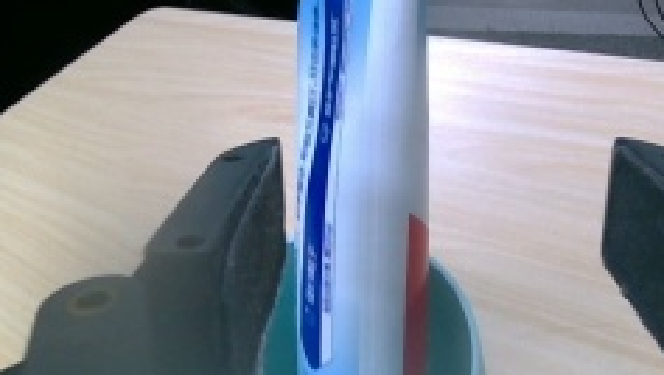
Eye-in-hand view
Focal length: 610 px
The distance from the camera to the tube at 360,158 is 13.4 centimeters.
The tube at 360,158 lies at a distance from the spot at pixel 9,93 of about 139.1 centimeters.
The 3D distance between the spot at pixel 203,32 and the spot at pixel 82,188 comes to 19.7 centimeters.
Of the spot at pixel 82,188 and the spot at pixel 203,32, the one nearer the lens is the spot at pixel 82,188.
From the lens, the spot at pixel 9,93 is about 133.2 centimeters away.
Depth-wise, of the spot at pixel 519,239 and the spot at pixel 483,155, the nearer is the spot at pixel 519,239.
The spot at pixel 119,102 appears at a camera distance of 50.2 centimeters.
